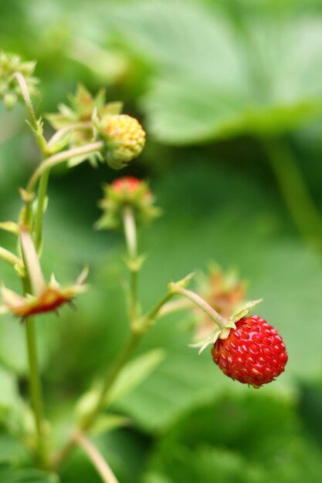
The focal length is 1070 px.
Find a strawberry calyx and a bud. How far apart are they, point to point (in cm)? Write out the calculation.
Strawberry calyx: pixel (226, 326), depth ≈ 16.5 cm
Bud: pixel (218, 298), depth ≈ 20.8 cm
Gap in the image plane ≈ 0.2 cm
Depth gap = 20.8 − 16.5 = 4.3 cm
Straight-line distance = √(gap in the image plane² + depth gap²) = √(0.2² + 4.3²) = 4.3 cm
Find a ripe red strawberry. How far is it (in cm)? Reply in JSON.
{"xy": [251, 352], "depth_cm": 16.1}
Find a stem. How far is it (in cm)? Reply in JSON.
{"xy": [35, 380], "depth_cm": 19.0}
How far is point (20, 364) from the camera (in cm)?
24.7
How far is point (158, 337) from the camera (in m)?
0.267
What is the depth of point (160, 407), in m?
0.252
